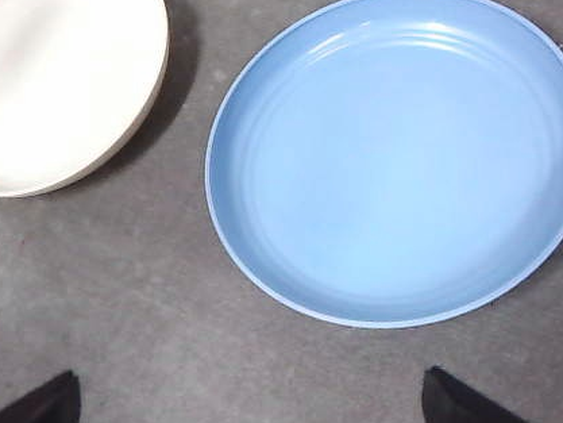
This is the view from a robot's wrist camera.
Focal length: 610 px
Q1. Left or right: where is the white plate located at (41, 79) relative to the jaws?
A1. Going by the photo, left.

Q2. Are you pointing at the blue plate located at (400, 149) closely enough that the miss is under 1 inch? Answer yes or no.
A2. no

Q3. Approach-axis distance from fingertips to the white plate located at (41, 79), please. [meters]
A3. 0.347 meters from the fingertips.

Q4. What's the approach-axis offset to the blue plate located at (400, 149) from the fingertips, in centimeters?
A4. Approx. 23.5 centimeters.

